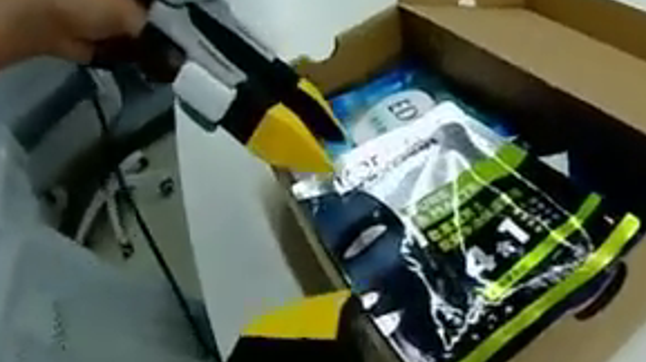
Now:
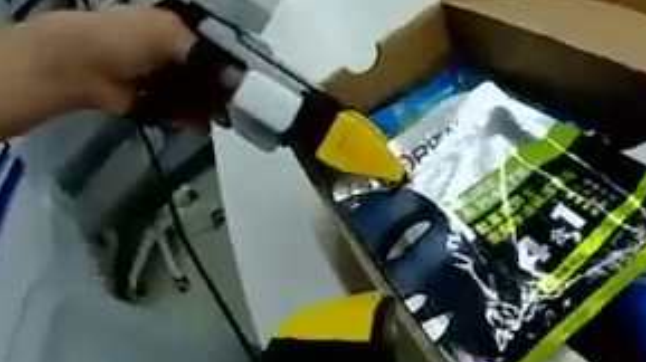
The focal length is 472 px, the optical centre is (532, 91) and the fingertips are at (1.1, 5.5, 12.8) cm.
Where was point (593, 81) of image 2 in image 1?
[522, 93]
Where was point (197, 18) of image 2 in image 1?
out of view
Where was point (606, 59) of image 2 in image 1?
[532, 74]
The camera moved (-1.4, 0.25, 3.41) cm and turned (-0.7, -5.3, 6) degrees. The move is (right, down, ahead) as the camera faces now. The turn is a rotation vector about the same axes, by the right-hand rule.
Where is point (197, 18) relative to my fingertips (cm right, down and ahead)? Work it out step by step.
Match in image 1: out of view, so can't triangulate
Depth by eye: about 19.6 cm
Right of the camera: about -17.2 cm
Down from the camera: about -3.7 cm
From the fingertips = (right, down, depth) - fingertips = (-17.2, -3.7, 19.6) - (1.1, 5.5, 12.8) = (-18.3, -9.2, 6.8) cm
Is that point where the fingertips would close? no
